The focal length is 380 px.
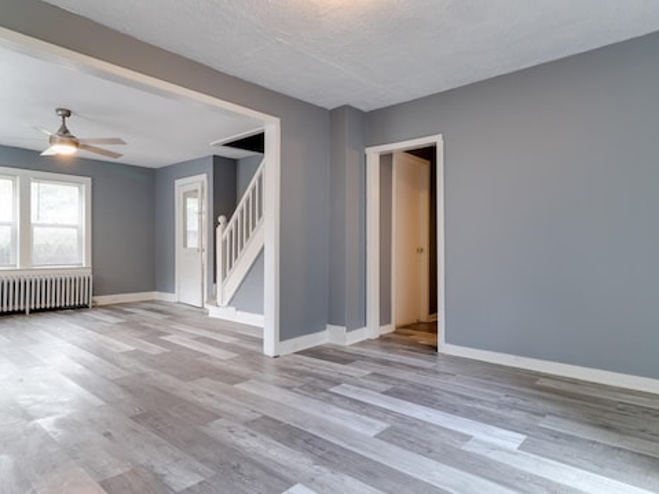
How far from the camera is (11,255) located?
6.03 metres

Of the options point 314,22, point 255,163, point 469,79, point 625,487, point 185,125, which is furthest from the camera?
point 255,163

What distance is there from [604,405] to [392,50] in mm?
2990

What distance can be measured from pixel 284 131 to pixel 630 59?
293 cm

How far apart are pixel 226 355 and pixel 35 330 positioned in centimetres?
286

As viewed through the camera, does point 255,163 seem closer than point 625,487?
No

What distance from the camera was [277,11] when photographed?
255cm

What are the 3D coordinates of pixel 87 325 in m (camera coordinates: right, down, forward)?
(-3.27, 1.06, 5.12)

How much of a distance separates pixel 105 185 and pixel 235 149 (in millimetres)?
2750

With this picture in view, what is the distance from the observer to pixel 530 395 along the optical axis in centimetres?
280

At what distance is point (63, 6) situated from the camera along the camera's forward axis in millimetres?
2438

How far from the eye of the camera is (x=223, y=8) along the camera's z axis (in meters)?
2.52

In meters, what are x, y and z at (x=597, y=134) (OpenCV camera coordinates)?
(2.13, -0.90, 3.10)

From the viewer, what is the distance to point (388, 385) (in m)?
2.98

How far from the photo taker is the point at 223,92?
134 inches

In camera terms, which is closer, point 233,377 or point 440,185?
point 233,377

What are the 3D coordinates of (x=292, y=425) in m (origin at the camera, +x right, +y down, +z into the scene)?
(-0.23, 1.07, 2.31)

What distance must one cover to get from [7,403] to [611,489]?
3.51 meters

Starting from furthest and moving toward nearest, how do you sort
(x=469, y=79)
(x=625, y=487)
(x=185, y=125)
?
(x=185, y=125) → (x=469, y=79) → (x=625, y=487)

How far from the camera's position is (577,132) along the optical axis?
3.20 m

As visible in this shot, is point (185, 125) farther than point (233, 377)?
Yes

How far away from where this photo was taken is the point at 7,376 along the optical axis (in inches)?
121

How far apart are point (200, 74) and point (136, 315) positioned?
4.11 metres
